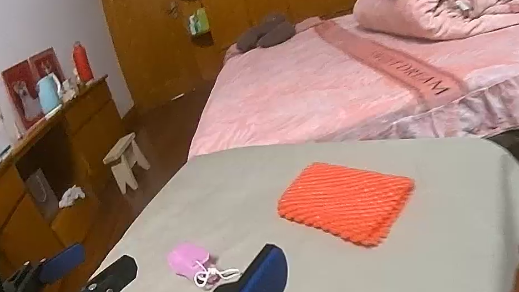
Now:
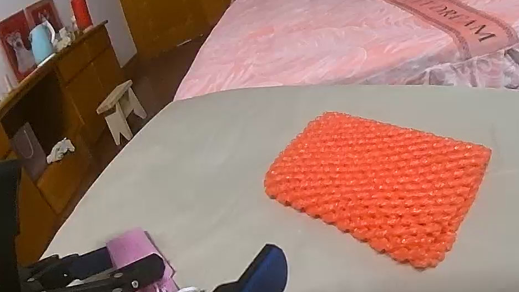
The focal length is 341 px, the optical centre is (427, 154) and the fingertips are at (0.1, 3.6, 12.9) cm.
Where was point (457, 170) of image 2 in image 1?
[390, 192]
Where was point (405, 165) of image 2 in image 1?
[361, 191]
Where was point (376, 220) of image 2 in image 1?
[343, 222]
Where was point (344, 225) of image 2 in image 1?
[326, 227]
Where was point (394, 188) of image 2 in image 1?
[354, 204]
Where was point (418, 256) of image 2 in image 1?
[365, 238]
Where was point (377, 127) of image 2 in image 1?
[346, 170]
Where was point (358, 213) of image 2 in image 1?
[334, 219]
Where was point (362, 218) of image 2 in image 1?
[336, 222]
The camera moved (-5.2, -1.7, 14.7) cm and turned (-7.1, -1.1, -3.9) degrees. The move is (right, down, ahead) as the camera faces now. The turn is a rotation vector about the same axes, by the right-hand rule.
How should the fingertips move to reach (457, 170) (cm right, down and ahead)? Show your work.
In image 1: (390, 192)
Lens distortion: small
Without the rotation = (390, 192) rotated by (7.1, 1.1, 3.9) degrees = (396, 147)
Shift in x = 396 − 457 = -61 px
Pixels from centre = 396 − 427 = -31 px
Depth = (focal length × move right − pixels from centre × move ahead) ÷ shift = (341 × (-5.2) − (-31) × 14.7) ÷ (-61) = (-1773.2 − (-455.7)) ÷ (-61) = -1317.5 ÷ (-61) = 21.6 cm
Right of the camera = (x − centre x) × depth ÷ focal length = (457 − 427) × 21.6 ÷ 341 = 1.9 cm
Down from the camera = (y − centre y) × depth ÷ focal length = (170 − 154) × 21.6 ÷ 341 = 1.0 cm
Offset = (right, down, depth) − fingertips = (1.9, 1.0, 21.6) − (0.1, 3.6, 12.9) = (1.8, -2.6, 8.7) cm
If I closed now, would that point be between the fingertips? no
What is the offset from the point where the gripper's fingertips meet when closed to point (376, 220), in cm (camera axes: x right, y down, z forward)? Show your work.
In image 1: (343, 222)
Lens distortion: small
Without the rotation = (343, 222) rotated by (7.1, 1.1, 3.9) degrees = (348, 173)
Shift in y = 173 − 220 = -47 px
Pixels from centre = 173 − 154 = 19 px
Depth = (focal length × move down − pixels from centre × move ahead) ÷ shift = (341 × (-1.7) − 19 × 14.7) ÷ (-47) = (-579.7 − 279.3) ÷ (-47) = -859 ÷ (-47) = 18.3 cm
Right of the camera = (x − centre x) × depth ÷ focal length = (376 − 427) × 18.3 ÷ 341 = -2.7 cm
Down from the camera = (y − centre y) × depth ÷ focal length = (220 − 154) × 18.3 ÷ 341 = 3.5 cm
Offset = (right, down, depth) − fingertips = (-2.7, 3.5, 18.3) − (0.1, 3.6, 12.9) = (-2.8, -0.1, 5.4) cm
If I closed now, would that point be between the fingertips? no
